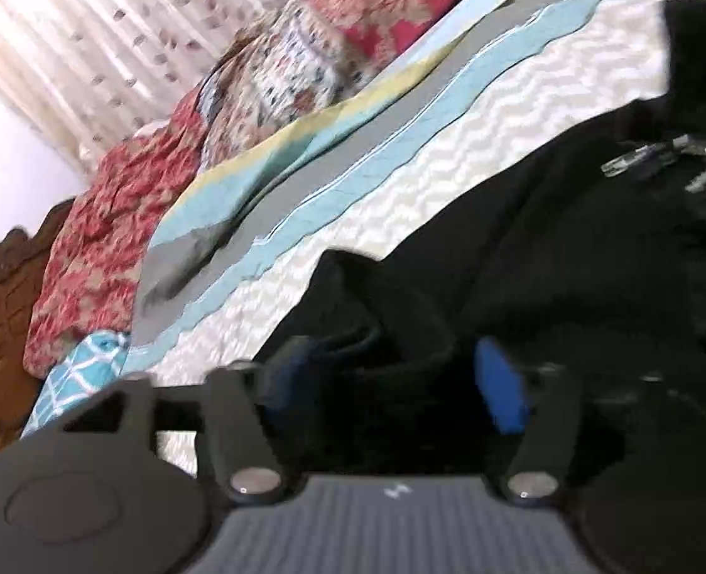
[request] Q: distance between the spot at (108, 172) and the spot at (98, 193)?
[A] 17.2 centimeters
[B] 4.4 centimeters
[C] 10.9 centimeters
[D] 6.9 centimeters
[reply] [D]
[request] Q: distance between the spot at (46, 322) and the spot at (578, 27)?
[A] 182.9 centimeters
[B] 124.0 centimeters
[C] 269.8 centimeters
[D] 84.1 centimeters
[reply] [B]
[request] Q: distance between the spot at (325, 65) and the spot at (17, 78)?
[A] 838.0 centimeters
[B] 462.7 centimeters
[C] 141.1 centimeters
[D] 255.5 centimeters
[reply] [C]
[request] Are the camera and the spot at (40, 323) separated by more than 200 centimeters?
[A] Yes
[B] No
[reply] [B]
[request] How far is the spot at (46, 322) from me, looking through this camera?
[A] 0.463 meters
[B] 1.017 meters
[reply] [B]
